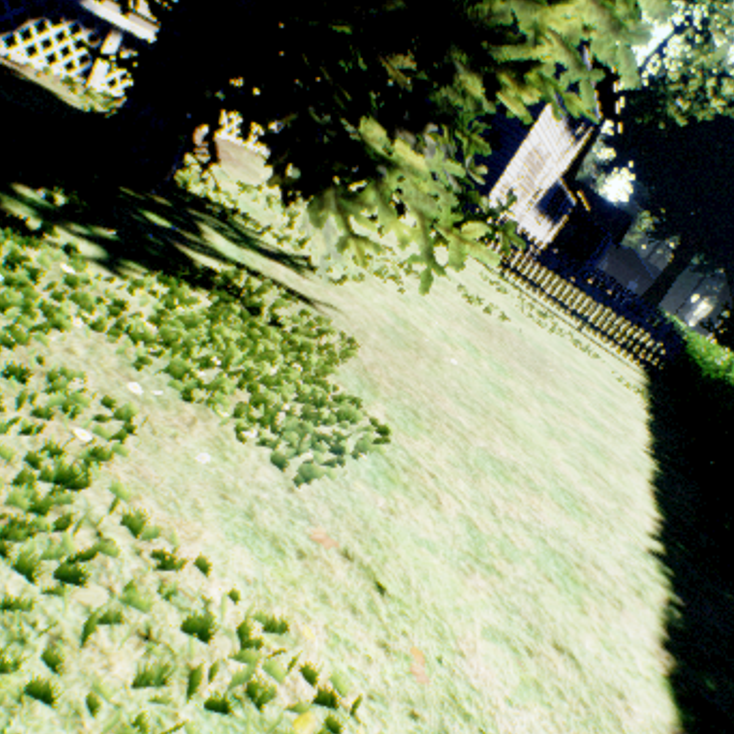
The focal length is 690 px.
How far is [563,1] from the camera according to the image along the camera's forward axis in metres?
7.02

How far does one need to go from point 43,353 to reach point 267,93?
13.9 ft

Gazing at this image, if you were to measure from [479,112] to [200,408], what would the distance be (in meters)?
6.42

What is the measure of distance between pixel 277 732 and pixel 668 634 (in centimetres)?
354

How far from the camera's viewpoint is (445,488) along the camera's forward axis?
4890 millimetres

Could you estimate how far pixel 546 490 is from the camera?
605cm

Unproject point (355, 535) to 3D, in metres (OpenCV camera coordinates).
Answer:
(-0.05, 0.92, 3.71)

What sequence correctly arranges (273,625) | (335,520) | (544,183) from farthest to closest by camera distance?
(544,183) → (335,520) → (273,625)

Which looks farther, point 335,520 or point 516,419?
point 516,419

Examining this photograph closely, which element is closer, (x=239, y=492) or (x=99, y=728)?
(x=99, y=728)

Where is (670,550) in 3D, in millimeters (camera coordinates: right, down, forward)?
(3068, 1855, 6509)

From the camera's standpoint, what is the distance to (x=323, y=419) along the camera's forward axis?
184 inches

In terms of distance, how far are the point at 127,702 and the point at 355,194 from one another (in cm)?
502

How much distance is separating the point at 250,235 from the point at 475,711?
20.7 feet

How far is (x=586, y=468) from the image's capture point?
7439 mm

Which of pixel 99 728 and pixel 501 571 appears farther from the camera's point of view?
pixel 501 571

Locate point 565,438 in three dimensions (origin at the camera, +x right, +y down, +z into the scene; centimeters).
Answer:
(244, 88, 809)

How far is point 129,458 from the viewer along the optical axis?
3.30 metres

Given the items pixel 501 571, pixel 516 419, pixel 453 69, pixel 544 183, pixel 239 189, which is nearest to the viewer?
pixel 501 571

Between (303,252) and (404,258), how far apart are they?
4.66 metres

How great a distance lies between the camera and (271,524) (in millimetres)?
3407

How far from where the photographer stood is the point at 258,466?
382 centimetres

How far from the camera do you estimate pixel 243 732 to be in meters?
2.29
